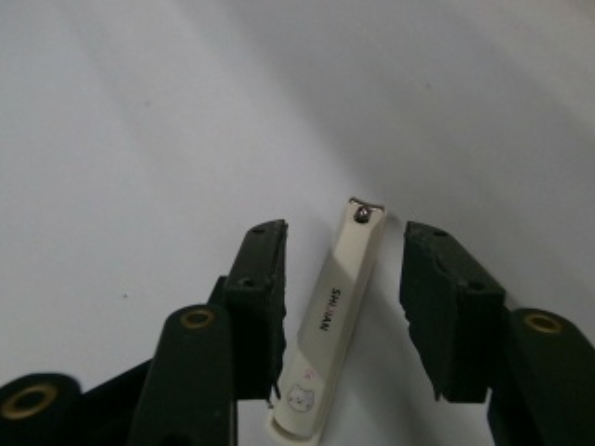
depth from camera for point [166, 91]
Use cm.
Estimated at 16.0 cm.
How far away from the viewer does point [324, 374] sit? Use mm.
About 110 mm.
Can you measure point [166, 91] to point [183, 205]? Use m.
Somewhere around 0.050 m.
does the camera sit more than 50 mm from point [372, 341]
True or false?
True
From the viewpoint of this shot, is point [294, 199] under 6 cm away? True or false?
False
